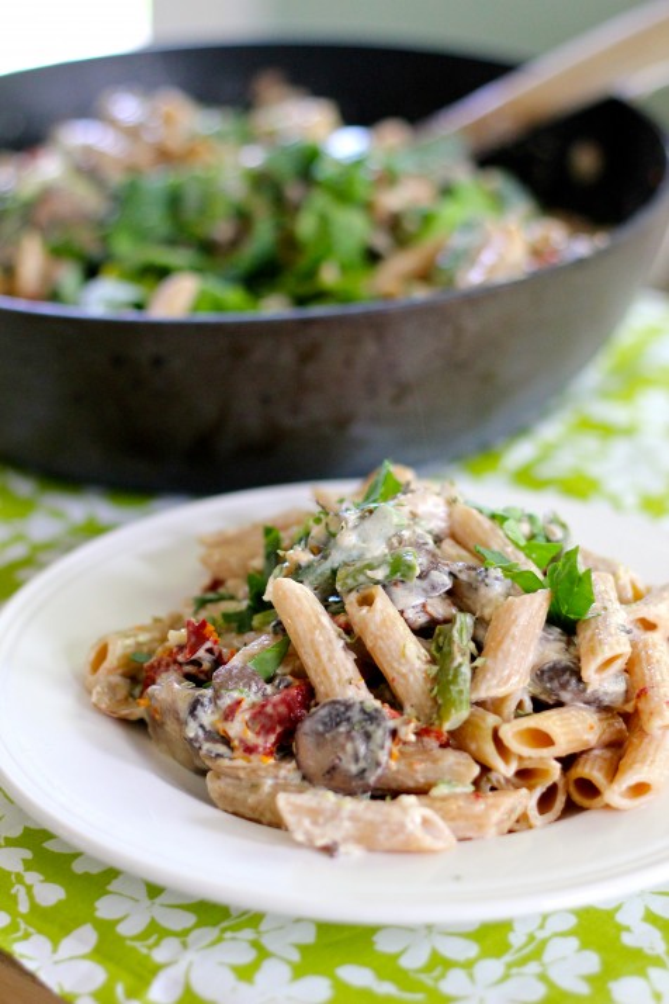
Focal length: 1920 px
### The penne pasta at (363, 823) width? I need it in mm. A rough figure will do. Answer in a sentence.
The real width of the penne pasta at (363, 823) is roughly 13mm.

### Ignore everything else; how wide is the mushroom piece at (343, 745)? I need it in mm. A rough figure will do. Answer in a sentence.
To grasp the mushroom piece at (343, 745), the gripper must open about 25mm.

### how wide the fresh herb garnish at (555, 581) is? I need it in mm. A rough figure will do. Answer in a sentence.
A grasp on the fresh herb garnish at (555, 581) requires a jaw opening of about 22mm.

### Can you tell how far the mushroom piece at (343, 745) is from the camera? I need it in mm. A rough figure will do. Answer in a sentence.
Relative to the camera, the mushroom piece at (343, 745) sits at a depth of 514mm.

### will need to grip the green asparagus piece at (453, 670), how wide is it
I need it in mm. A rough figure will do. Answer in a sentence.
A gripper closing on the green asparagus piece at (453, 670) needs an opening of about 9mm.

### how long the penne pasta at (363, 823) is? I need it in mm. A rough figure will do. Answer in a sentence.
The longest side of the penne pasta at (363, 823) is approximately 46mm.

### Measure longest side of the chopped sun dried tomato at (276, 719). I need it in mm. A rough figure will do. Answer in a sentence.
Measured end to end, the chopped sun dried tomato at (276, 719) is approximately 26mm.

### How long would the green asparagus piece at (453, 670) be if I held it up to a ruler? I need it in mm. A rough figure will do. Answer in a sentence.
Judging from the image, the green asparagus piece at (453, 670) is about 32mm long.

